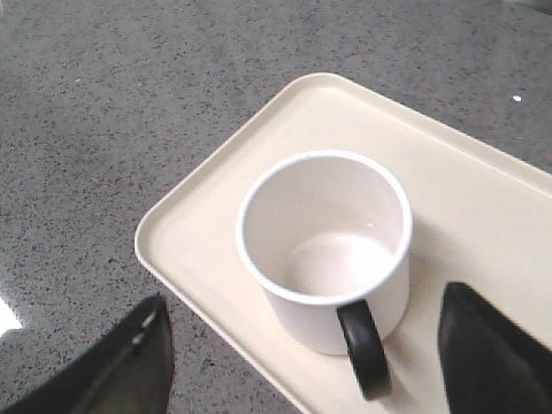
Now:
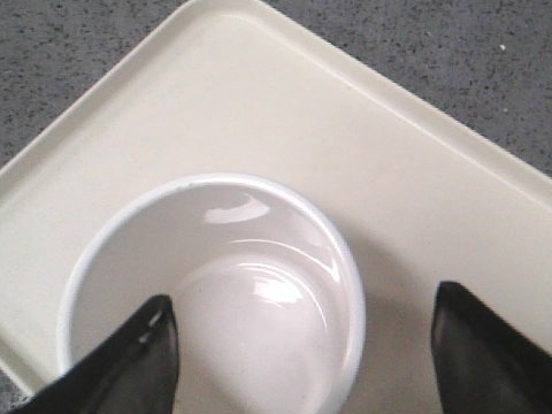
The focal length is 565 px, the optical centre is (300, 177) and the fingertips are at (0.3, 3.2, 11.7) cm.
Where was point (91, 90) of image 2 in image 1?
[234, 135]
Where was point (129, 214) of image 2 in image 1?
[264, 183]
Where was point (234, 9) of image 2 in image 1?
[324, 84]
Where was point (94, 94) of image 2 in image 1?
[237, 137]
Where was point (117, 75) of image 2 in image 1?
[251, 125]
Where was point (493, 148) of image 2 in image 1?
[511, 160]
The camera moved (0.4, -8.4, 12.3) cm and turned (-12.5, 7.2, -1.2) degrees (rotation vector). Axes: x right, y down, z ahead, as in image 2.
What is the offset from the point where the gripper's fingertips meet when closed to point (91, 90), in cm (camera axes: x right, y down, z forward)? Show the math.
Match in image 1: (234, 135)
Lens distortion: small
Corrected for the turn = (234, 135) rotated by (12.5, -7.2, 1.2) degrees = (158, 2)
Parallax in y = 2 - 90 = -88 px
Pixels from centre = 2 - 177 = -175 px
Depth = (focal length * move down - pixels from centre * move ahead) / parallax = (565 * (-8.4) - (-175) * 12.3) / (-88) = (-4746 - (-2152.5)) / (-88) = -2593.5 / (-88) = 29.5 cm
Right of the camera = (x - centre x) * depth / focal length = (91 - 300) * 29.5 / 565 = -10.9 cm
Down from the camera = (y - centre y) * depth / focal length = (90 - 177) * 29.5 / 565 = -4.5 cm
From the fingertips = (right, down, depth) - fingertips = (-10.9, -4.5, 29.5) - (0.3, 3.2, 11.7) = (-11.2, -7.7, 17.8) cm
Would the fingertips close on that exact spot? no
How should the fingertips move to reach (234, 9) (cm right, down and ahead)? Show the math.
Match in image 1: (324, 84)
Lens distortion: small
Corrected for the turn = (324, 84) rotated by (12.5, -7.2, 1.2) degrees = (255, -50)
Parallax in y = -50 - 9 = -59 px
Pixels from centre = -50 - 177 = -227 px
Depth = (focal length * move down - pixels from centre * move ahead) / parallax = (565 * (-8.4) - (-227) * 12.3) / (-59) = (-4746 - (-2792.1)) / (-59) = -1953.9 / (-59) = 33.1 cm
Right of the camera = (x - centre x) * depth / focal length = (234 - 300) * 33.1 / 565 = -3.9 cm
Down from the camera = (y - centre y) * depth / focal length = (9 - 177) * 33.1 / 565 = -9.8 cm
From the fingertips = (right, down, depth) - fingertips = (-3.9, -9.8, 33.1) - (0.3, 3.2, 11.7) = (-4.2, -13.0, 21.4) cm
Would the fingertips close on that exact spot? no
